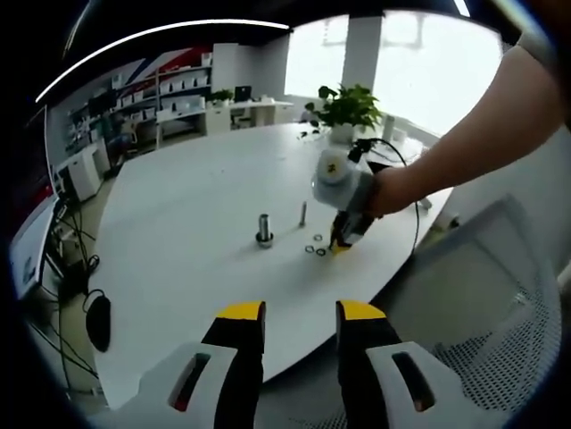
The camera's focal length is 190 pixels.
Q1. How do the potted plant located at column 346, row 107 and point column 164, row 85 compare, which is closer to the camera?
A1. The closer one is the potted plant located at column 346, row 107.

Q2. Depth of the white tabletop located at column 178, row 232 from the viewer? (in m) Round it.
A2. Maybe 0.37 m.

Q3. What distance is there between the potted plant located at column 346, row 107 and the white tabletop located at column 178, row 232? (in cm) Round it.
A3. My estimate is 93 cm.

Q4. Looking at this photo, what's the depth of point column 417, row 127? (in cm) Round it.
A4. That's 202 cm.

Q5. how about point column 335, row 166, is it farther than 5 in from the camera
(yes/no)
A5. Yes.

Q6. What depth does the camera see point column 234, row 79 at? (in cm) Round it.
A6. It's 379 cm away.

